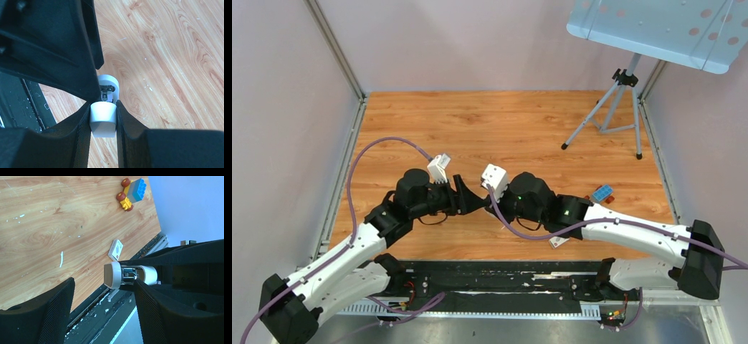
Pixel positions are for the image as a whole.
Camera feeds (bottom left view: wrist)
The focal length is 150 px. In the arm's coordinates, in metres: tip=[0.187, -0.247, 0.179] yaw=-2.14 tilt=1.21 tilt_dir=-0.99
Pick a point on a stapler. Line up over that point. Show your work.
Stapler: pixel (113, 275)
Where the gripper would land: (32, 281)
Gap right in the picture: about 0.001 m
Gap up in the picture: about 0.004 m
Picture right, in the arm's axes = (cos(yaw), sin(yaw)) = (cos(-2.14), sin(-2.14)) = (-0.539, -0.842)
Picture up, in the arm's axes = (-sin(yaw), cos(yaw)) = (0.842, -0.539)
Move = gap right * picture right + gap up * picture up = 0.001 * (-0.539, -0.842) + 0.004 * (0.842, -0.539) = (0.003, -0.003) m
New position = tip + move = (0.187, -0.247) + (0.003, -0.003) = (0.190, -0.250) m
Distance to move = sqrt(0.003^2 + (-0.003)^2) = 0.004 m
Already lined up (within 0.02 m)? 0.004 < 0.02, so yes
